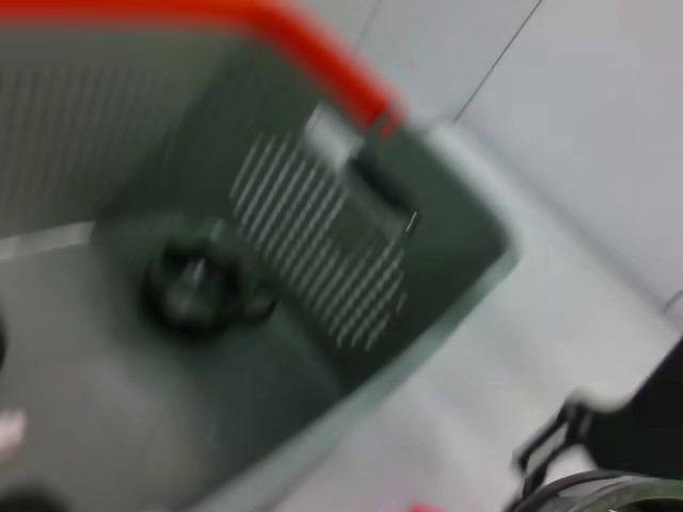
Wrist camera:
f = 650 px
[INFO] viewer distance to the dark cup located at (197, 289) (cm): 49.0
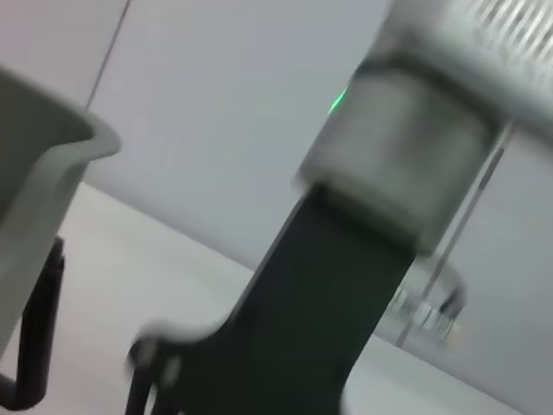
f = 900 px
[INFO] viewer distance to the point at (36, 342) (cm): 44.5
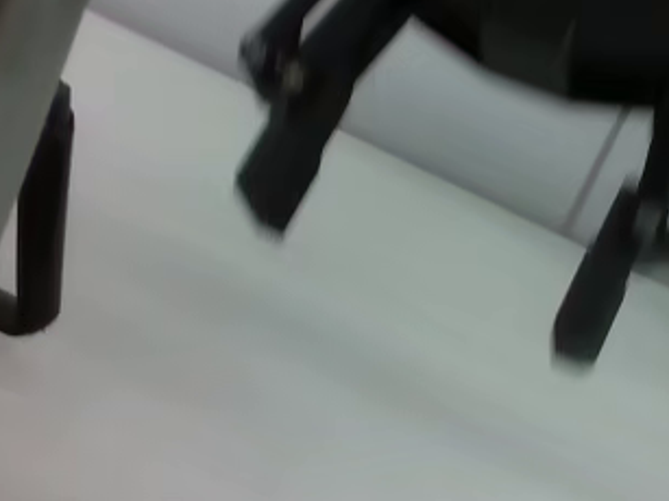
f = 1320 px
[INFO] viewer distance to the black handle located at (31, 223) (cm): 44.8
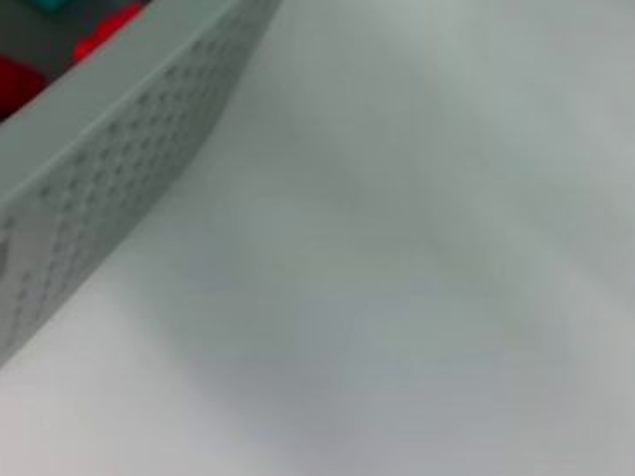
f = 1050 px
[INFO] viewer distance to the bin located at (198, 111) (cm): 28.6
